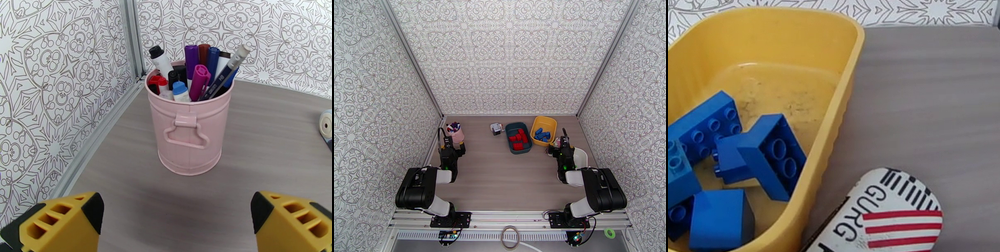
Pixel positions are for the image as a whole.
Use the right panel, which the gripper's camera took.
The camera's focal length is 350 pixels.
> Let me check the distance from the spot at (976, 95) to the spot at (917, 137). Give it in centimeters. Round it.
About 9 cm.
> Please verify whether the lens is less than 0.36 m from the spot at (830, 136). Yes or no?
Yes.
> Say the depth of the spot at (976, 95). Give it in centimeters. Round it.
About 31 cm.
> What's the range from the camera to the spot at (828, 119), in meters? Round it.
About 0.19 m.
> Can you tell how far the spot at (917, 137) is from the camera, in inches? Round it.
About 11 in.
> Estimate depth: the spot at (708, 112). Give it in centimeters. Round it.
About 24 cm.
